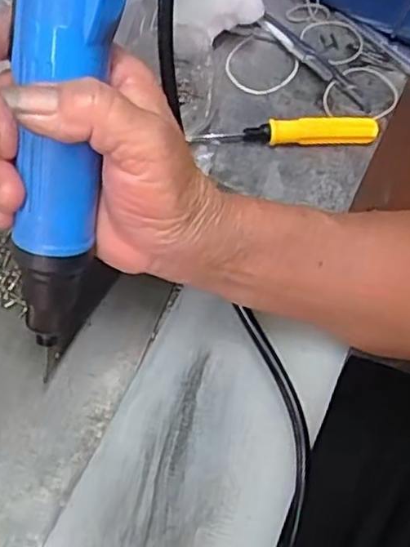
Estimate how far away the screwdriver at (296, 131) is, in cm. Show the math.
Edges: (196, 136), (379, 133)
True size across the view ≈ 11.3 cm
Apparent size = sqrt((379 - 196)^2 + (136 - 133)^2) = 183 px
Focal length ≈ 650 px
Depth = focal length * true size / apparent size = 650 * 11.3 / 183 = 40.1 cm
